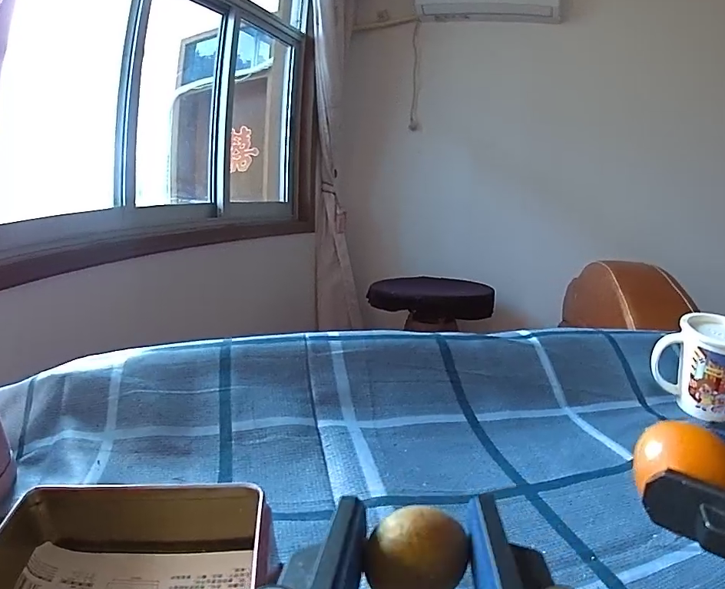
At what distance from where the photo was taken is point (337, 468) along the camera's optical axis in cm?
31.2

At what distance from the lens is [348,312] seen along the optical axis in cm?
251.9

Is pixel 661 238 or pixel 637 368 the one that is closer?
pixel 637 368

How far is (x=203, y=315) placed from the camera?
167.8 centimetres

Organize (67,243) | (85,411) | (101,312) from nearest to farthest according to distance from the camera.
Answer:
(85,411) < (67,243) < (101,312)

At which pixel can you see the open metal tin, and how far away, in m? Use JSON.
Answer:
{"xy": [137, 496], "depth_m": 0.214}

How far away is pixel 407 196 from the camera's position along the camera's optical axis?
8.468 feet

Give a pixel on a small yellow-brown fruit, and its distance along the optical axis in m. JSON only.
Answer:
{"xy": [418, 555], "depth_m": 0.093}

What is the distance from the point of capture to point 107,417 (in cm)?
35.1

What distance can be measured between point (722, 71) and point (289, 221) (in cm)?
255.7

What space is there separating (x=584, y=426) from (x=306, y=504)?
0.261 metres

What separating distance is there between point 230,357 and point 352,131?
2420 millimetres

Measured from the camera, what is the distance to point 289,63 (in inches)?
87.37

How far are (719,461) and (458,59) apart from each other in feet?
8.817

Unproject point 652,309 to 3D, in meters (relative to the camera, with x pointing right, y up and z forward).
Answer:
(0.852, -0.009, 1.207)

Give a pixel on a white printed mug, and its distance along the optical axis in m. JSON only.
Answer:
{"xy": [710, 365], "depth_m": 0.372}

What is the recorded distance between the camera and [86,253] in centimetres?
114.7

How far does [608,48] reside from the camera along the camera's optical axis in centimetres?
208.7

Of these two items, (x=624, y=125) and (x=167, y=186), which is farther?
(x=624, y=125)

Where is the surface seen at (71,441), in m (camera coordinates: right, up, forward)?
(-0.247, -0.107, 0.325)
